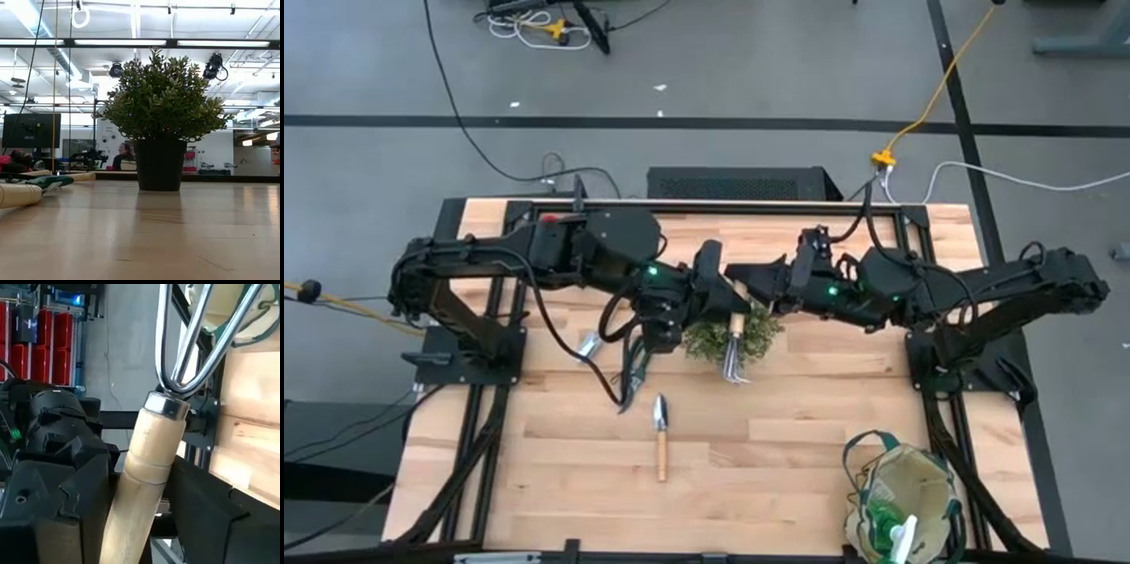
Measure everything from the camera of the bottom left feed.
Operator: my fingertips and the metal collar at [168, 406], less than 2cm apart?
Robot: nope
